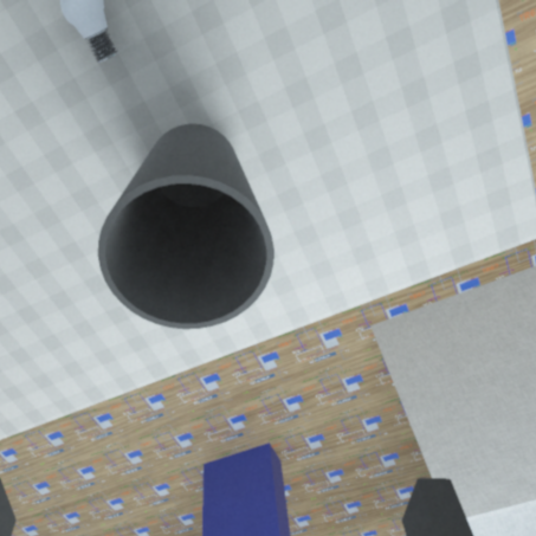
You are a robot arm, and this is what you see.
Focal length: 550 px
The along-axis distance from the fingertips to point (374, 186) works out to 20.8cm.
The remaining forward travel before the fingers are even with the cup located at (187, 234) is 17.6cm.
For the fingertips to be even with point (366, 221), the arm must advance 20.7cm.
